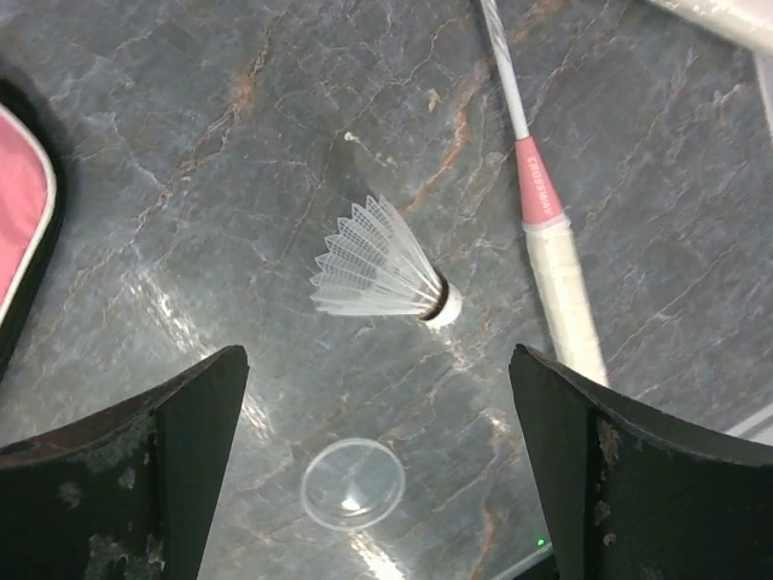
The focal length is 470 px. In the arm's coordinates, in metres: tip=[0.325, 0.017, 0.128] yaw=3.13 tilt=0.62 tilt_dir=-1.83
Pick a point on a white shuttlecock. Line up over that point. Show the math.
White shuttlecock: at (377, 272)
Going straight down, the gripper lands at: (342, 274)
Error right in the image ≈ 0.019 m
Error up in the image ≈ 0.001 m
Image right, in the arm's axes = (cos(yaw), sin(yaw)) = (cos(3.13), sin(3.13)) = (-1.000, 0.012)
Image up, in the arm's axes = (-sin(yaw), cos(yaw)) = (-0.012, -1.000)
Move = error right * image right + error up * image up = 0.019 * (-1.000, 0.012) + 0.001 * (-0.012, -1.000) = (-0.019, -0.001) m
New position = tip + move = (0.325, 0.017) + (-0.019, -0.001) = (0.306, 0.016) m
Distance to move = sqrt((-0.019)^2 + (-0.001)^2) = 0.019 m
Lined up to begin with (within 0.02 m)? 0.019 < 0.02, so yes
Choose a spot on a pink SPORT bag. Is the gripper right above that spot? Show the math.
Pink SPORT bag: at (30, 168)
Going straight down, the gripper lands at: (342, 274)
Error right in the image ≈ -0.137 m
Error up in the image ≈ 0.057 m
Image right, in the arm's axes = (cos(yaw), sin(yaw)) = (cos(3.13), sin(3.13)) = (-1.000, 0.012)
Image up, in the arm's axes = (-sin(yaw), cos(yaw)) = (-0.012, -1.000)
Move = error right * image right + error up * image up = -0.137 * (-1.000, 0.012) + 0.057 * (-0.012, -1.000) = (0.136, -0.059) m
New position = tip + move = (0.325, 0.017) + (0.136, -0.059) = (0.461, -0.042) m
Distance to move = sqrt(0.136^2 + (-0.059)^2) = 0.148 m
Lined up (within 0.02 m)? 0.148 >= 0.02, so no
